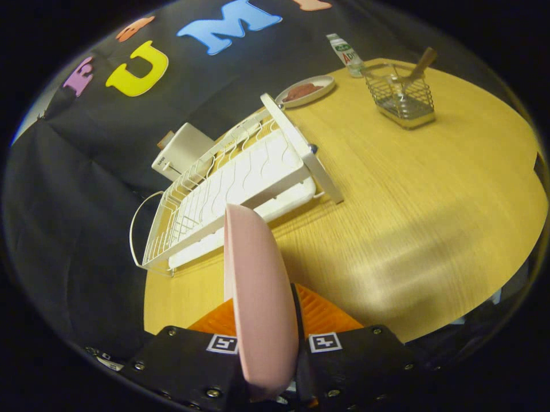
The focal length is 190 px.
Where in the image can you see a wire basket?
(404, 97)

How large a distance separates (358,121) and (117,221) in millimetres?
1065

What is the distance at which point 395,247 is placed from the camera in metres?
0.14

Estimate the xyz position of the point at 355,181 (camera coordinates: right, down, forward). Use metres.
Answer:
(0.095, -0.034, 0.207)

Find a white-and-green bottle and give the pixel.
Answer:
(345, 54)

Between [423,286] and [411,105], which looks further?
[411,105]

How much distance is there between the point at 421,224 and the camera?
131 millimetres

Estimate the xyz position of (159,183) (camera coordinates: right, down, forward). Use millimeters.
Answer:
(-617, -145, 865)

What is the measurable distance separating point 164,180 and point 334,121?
0.88 m

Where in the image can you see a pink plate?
(258, 286)

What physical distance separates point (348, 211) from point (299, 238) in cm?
6.5

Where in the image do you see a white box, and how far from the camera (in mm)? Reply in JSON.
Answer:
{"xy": [183, 150], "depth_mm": 442}

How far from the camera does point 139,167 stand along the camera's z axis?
0.77m

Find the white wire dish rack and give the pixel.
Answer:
(231, 183)

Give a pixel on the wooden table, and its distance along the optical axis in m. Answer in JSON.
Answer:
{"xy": [420, 199], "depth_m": 0.142}

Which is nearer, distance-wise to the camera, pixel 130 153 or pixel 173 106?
pixel 173 106

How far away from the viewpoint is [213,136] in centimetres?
73.8

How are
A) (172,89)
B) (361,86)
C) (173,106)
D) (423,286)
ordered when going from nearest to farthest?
(423,286) < (361,86) < (172,89) < (173,106)

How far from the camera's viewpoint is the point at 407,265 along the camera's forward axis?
12.0cm

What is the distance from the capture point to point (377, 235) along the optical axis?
155 mm

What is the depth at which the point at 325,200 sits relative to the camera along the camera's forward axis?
220 millimetres

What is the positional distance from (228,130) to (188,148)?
13.15 inches

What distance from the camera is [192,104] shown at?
2.002ft
